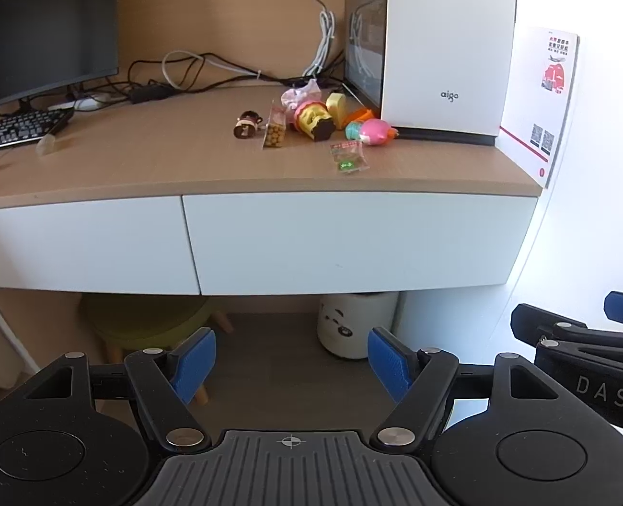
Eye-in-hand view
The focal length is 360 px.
[request] what is distance between the surface at column 351, row 207 and the surface at column 488, row 92
Tell me briefly.
[reply] Somewhere around 29.9 cm.
[request] what is distance between the surface at column 491, row 212 and the surface at column 449, row 29
Tell me briefly.
[reply] Somewhere around 26.1 cm.
[request] what is distance between the surface at column 519, row 175 and the surface at column 67, row 220
Tell me briefly.
[reply] Somewhere around 60.6 cm.
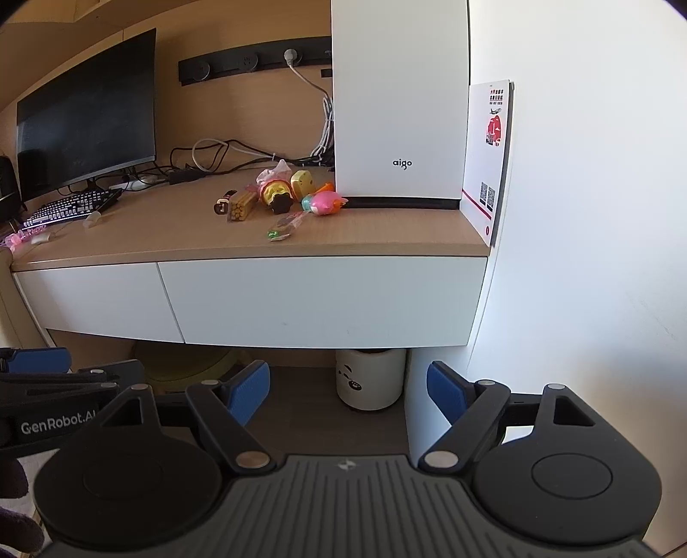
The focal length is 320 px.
[request] what is distance between the surface at column 530, row 334 and the surface at column 194, row 175
Tell me briefly.
[reply] Somewhere around 90.0 cm.
[request] what is distance between the surface at column 591, row 356 and the surface at column 189, row 102
Tell me briefly.
[reply] Somewhere around 104.5 cm.
[request] what is distance between the surface at column 137, row 313 and the surface at column 424, row 246
Tell me briefly.
[reply] Somewhere around 46.0 cm.
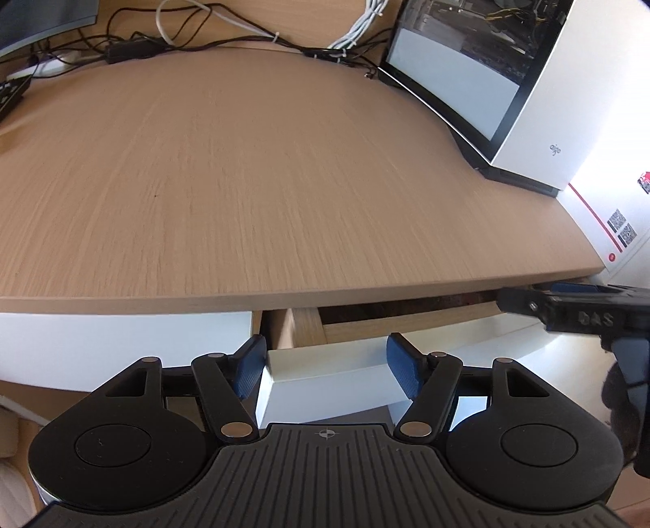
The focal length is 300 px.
[request] what is distance between the surface at column 364, row 91 and the surface at column 586, row 213
Tell me briefly.
[reply] Somewhere around 38.4 cm.
[request] what is distance between the surface at column 234, row 169 and the surface at column 484, row 215
Tell me briefly.
[reply] Somewhere around 21.7 cm.
[request] what is distance between the surface at column 447, row 407 and the surface at column 127, row 176
Tell me briefly.
[reply] Somewhere around 22.3 cm.
